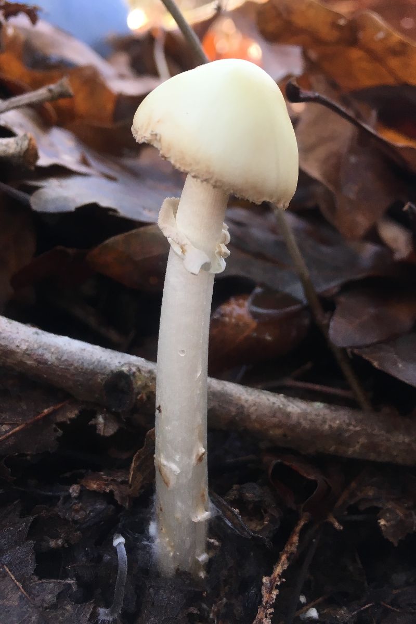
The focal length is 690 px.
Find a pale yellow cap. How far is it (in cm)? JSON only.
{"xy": [224, 129], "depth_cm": 11.2}
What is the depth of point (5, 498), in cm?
14.0
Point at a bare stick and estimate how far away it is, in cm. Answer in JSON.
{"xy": [319, 308], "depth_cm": 17.2}
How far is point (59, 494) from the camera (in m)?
0.144
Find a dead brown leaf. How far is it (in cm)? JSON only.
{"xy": [314, 249], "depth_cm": 19.5}
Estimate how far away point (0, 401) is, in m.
0.145
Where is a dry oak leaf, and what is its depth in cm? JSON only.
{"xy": [346, 169], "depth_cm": 18.7}
